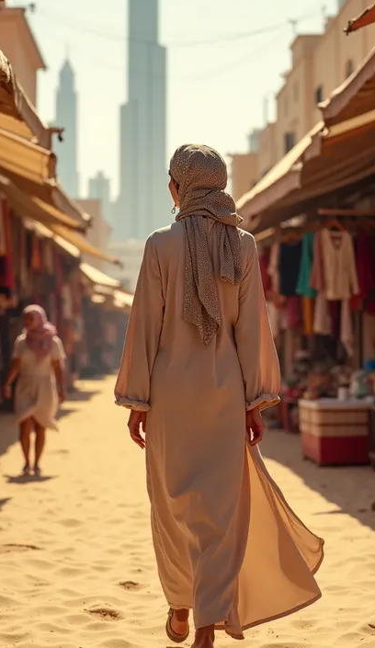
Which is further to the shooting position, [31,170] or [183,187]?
[31,170]

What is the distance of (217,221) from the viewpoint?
3975 mm

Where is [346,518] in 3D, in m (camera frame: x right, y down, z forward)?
(1.09, 1.34, 7.13)

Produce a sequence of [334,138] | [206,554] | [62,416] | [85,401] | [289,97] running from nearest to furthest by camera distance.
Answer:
[206,554] < [334,138] < [62,416] < [85,401] < [289,97]

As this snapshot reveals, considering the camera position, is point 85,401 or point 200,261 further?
point 85,401

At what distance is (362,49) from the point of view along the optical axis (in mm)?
19522

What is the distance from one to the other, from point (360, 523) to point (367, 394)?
415 cm

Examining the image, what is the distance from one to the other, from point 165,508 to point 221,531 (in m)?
0.26

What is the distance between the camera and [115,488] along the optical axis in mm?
9124

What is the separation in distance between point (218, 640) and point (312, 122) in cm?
2399

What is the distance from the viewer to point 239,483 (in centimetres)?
386

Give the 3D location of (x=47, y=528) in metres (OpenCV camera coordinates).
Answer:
(-0.94, 1.38, 6.96)

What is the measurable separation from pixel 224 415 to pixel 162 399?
0.24 m

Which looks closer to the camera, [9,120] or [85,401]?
[9,120]

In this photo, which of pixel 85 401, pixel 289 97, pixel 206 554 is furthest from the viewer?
pixel 289 97

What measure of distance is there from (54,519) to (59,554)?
4.10ft

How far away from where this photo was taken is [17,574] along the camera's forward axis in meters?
5.49

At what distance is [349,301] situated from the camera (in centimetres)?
1185

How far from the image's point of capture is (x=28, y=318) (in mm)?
9641

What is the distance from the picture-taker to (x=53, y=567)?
5.72 meters

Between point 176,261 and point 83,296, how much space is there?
26.7 metres

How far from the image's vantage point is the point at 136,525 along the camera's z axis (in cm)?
715

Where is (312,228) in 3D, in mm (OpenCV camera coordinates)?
(1477, -1126, 12156)
